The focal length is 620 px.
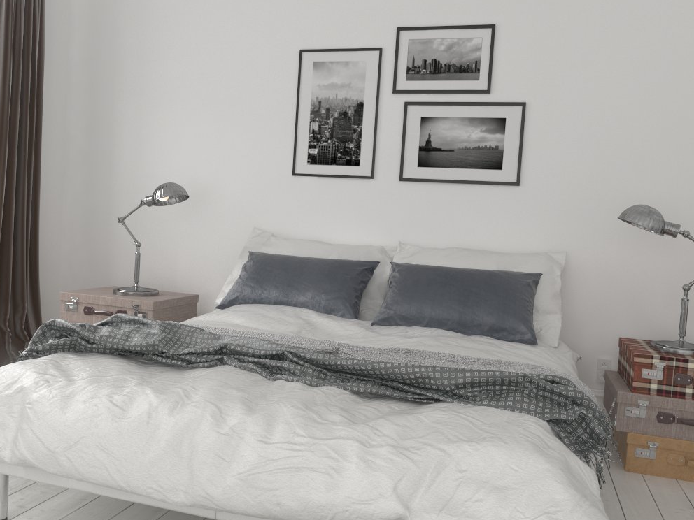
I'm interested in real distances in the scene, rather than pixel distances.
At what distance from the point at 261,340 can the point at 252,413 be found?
21.0 inches

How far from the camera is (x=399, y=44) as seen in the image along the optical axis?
12.5 ft

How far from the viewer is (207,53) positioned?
4.20m

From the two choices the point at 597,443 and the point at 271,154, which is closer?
the point at 597,443

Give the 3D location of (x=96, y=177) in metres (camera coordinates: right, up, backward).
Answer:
(-1.81, 0.59, -4.48)

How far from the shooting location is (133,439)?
172 cm

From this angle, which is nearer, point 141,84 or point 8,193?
point 8,193

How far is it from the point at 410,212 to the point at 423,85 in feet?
2.56

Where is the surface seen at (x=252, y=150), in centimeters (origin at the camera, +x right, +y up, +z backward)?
(-63, 73, -413)

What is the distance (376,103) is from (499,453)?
2.75m

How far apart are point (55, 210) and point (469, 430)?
3.84m

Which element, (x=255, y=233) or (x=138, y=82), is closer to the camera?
(x=255, y=233)

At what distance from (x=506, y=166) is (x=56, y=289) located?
3.30 meters

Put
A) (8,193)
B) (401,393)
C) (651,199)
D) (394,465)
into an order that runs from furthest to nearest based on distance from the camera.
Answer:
(8,193) → (651,199) → (401,393) → (394,465)

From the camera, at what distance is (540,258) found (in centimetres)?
346

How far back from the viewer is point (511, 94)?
365 centimetres

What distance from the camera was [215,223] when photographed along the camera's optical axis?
4.22 metres

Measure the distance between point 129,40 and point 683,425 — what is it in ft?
13.6

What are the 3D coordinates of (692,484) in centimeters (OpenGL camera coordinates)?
(154, -100, -276)

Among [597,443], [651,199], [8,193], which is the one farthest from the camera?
[8,193]

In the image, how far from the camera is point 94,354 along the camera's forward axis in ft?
7.40

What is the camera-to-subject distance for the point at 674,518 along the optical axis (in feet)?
7.86

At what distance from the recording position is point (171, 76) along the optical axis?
4.29 m
